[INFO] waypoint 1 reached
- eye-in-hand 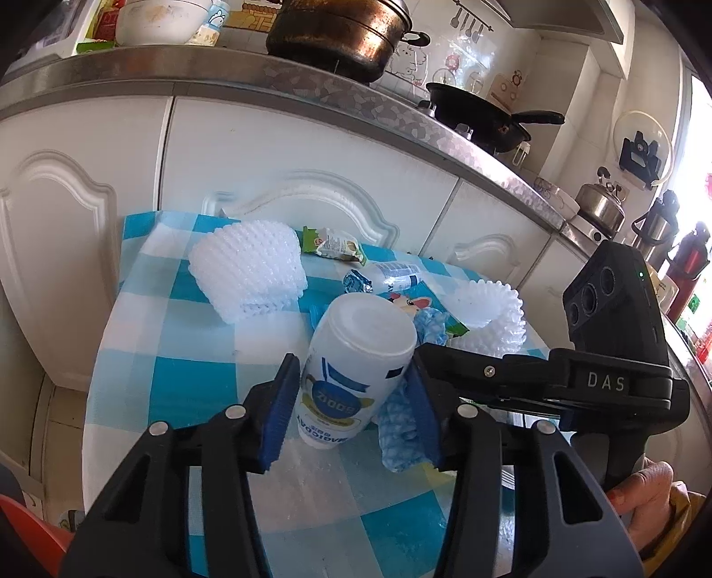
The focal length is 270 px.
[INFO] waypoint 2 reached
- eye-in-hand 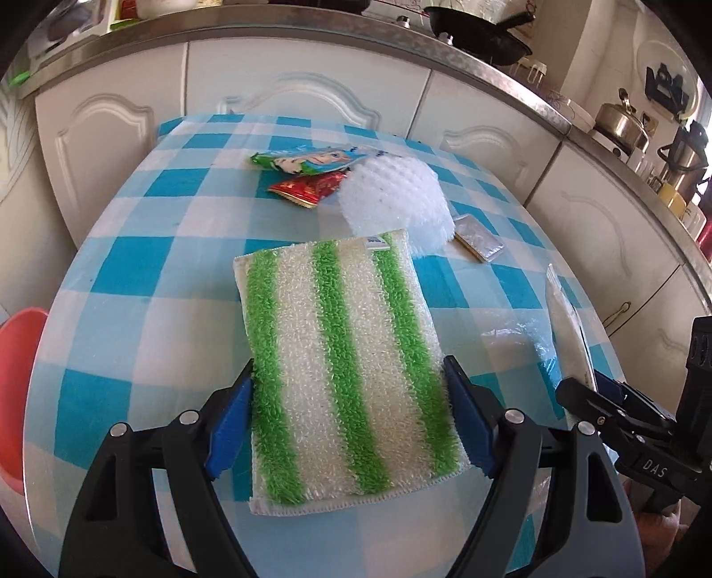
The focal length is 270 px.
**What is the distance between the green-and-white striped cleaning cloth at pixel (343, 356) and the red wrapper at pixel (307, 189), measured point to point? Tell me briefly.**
Approximately 16.6 centimeters.

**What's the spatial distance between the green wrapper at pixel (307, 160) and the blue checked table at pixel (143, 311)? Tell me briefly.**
About 17.6 centimeters, straight-line.

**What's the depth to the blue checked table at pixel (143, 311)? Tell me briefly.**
12.9 centimeters or so.

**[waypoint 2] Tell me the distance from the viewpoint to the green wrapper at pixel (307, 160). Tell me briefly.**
21.6 centimeters.

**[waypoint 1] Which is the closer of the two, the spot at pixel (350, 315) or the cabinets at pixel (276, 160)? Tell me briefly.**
Closer: the spot at pixel (350, 315)

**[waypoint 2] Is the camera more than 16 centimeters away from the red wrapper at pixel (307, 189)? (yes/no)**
Yes.

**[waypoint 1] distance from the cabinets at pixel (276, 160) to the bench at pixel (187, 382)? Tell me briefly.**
Approximately 25.7 centimeters.

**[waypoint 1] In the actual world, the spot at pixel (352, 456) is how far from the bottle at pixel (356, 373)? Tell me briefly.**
Estimated: 8.9 centimeters.

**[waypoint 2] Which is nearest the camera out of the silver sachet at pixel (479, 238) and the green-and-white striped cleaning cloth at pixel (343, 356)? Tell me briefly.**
The green-and-white striped cleaning cloth is closer to the camera.

